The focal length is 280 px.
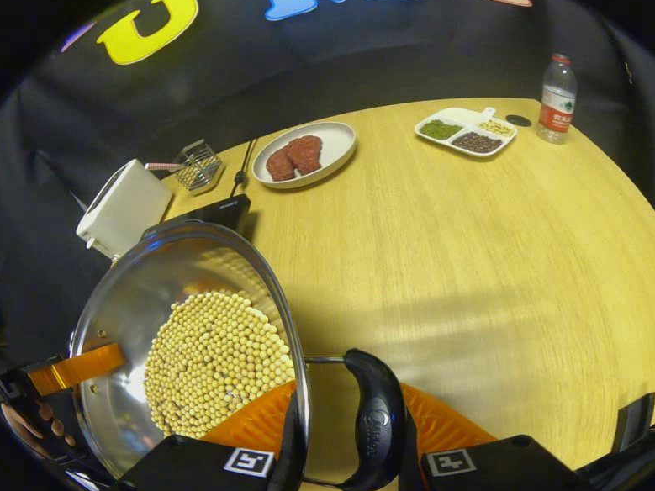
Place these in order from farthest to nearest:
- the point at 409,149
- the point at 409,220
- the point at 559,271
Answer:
the point at 409,149 > the point at 409,220 > the point at 559,271

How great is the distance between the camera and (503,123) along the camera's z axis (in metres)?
0.38

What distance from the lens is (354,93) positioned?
55.6cm

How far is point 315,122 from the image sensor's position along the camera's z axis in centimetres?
61.8

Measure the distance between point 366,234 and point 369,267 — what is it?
5.8 centimetres

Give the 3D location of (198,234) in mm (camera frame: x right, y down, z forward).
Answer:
(-95, -11, 184)

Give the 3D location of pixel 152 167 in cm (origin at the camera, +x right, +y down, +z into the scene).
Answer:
(-37.0, -19.4, 46.4)

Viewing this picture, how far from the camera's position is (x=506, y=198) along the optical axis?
0.970 ft

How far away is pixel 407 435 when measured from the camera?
7.2cm

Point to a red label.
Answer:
(551,100)

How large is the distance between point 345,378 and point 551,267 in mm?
256

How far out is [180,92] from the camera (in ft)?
1.71

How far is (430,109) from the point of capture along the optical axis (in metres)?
0.51

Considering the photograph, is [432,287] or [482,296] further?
[432,287]

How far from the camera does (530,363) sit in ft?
0.56

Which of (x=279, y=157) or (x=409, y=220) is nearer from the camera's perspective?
(x=409, y=220)

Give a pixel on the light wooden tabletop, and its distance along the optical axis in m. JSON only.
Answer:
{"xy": [481, 255], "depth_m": 0.264}

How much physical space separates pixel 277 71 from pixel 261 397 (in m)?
0.68

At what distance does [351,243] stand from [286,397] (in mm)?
253
